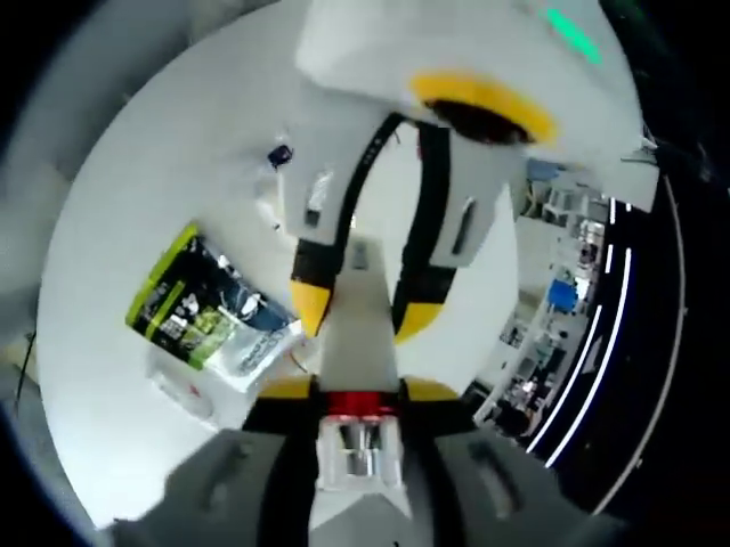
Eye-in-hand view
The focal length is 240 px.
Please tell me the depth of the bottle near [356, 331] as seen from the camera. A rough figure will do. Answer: roughly 119mm
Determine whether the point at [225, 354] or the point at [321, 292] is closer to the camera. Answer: the point at [321, 292]
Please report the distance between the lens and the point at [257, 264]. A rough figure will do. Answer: roughly 208mm
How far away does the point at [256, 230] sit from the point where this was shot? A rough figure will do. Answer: roughly 197mm
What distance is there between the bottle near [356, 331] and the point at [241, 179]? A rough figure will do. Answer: roughly 156mm
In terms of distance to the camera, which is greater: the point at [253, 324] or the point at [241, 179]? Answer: the point at [253, 324]
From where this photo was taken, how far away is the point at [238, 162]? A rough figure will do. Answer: roughly 166mm
